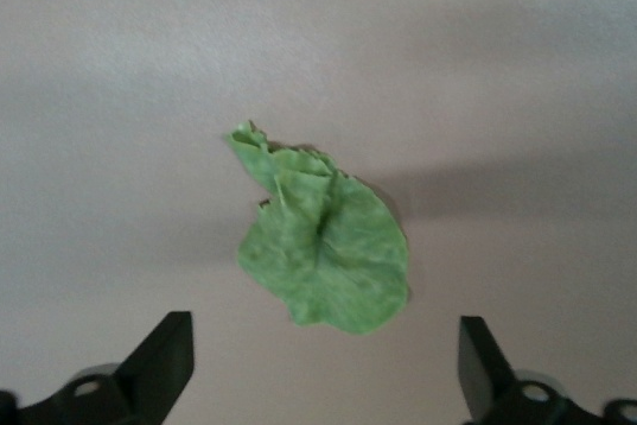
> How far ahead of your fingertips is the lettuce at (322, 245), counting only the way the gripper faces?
About 11.7 centimetres
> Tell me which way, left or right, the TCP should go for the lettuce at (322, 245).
Left
